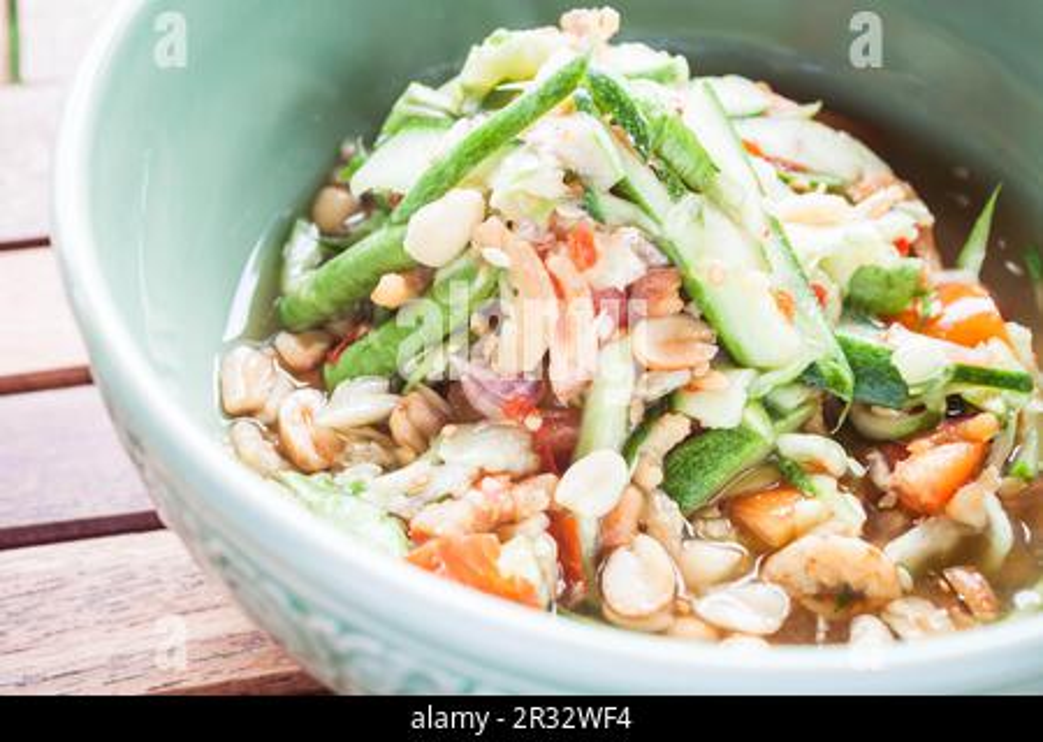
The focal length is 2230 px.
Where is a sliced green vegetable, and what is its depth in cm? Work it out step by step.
Position in the image: (768, 233)
Edge pixels: (691, 86), (849, 399)
Span in the image = √((849 - 691)² + (399 - 86)²) = 351 px
Actual span ≈ 5.8 cm
Depth = focal length · actual span / span in the image = 2230 · 5.8 / 351 = 36.8 cm
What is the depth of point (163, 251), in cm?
36.8
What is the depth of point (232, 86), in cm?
39.4
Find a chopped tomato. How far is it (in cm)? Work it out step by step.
Position in the image: (473, 566)
Edge pixels: (422, 546), (538, 599)
Span in the image = √((538 - 422)² + (599 - 546)²) = 128 px
Actual span ≈ 2.0 cm
Depth = focal length · actual span / span in the image = 2230 · 2.0 / 128 = 34.8 cm
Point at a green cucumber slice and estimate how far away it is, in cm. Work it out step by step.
Position in the image: (891, 379)
Edge pixels: (805, 372), (1034, 386)
Span in the image = √((1034 - 805)² + (386 - 372)²) = 229 px
Actual span ≈ 3.9 cm
Depth = focal length · actual span / span in the image = 2230 · 3.9 / 229 = 38.0 cm
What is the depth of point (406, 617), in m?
0.293
